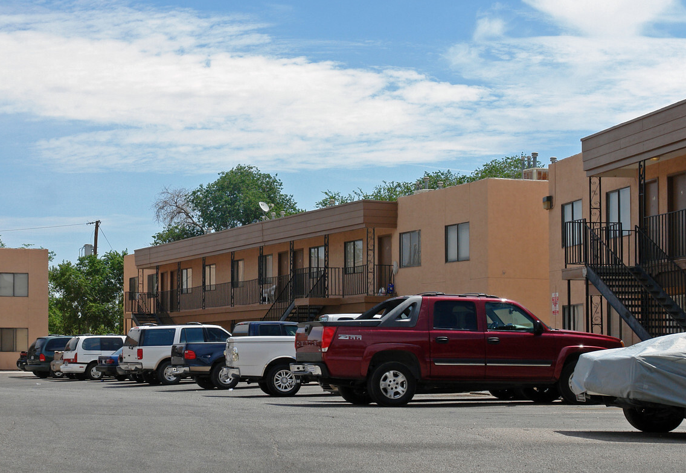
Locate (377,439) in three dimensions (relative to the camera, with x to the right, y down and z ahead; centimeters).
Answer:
(38, 227, 1096)

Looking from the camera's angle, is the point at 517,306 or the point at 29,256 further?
the point at 29,256

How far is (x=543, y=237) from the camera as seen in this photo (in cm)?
3119

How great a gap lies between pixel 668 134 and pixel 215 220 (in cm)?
5927

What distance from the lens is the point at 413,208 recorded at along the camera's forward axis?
3408cm

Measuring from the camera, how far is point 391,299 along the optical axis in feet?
57.1

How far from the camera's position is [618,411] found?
1583 centimetres

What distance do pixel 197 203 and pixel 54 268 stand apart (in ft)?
39.8

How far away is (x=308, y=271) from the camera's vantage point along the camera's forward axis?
130ft

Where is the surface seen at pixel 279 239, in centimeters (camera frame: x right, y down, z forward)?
(-255, 11, 3968)

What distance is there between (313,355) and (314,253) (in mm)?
23475

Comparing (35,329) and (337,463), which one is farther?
(35,329)

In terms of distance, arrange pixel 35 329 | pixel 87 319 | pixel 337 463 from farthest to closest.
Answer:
pixel 87 319 → pixel 35 329 → pixel 337 463

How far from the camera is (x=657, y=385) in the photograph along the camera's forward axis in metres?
10.9

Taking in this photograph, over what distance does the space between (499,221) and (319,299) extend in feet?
26.5

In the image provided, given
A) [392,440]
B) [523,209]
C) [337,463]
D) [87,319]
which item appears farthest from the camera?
[87,319]

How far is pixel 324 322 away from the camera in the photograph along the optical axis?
54.7ft

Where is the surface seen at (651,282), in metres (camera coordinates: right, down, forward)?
(6.89, 1.03, 21.90)

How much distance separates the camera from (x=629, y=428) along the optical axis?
12.5 metres

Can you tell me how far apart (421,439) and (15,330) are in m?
45.5

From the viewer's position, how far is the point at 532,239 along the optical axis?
30892mm

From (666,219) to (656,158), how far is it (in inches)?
64.4

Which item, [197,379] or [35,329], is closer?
[197,379]
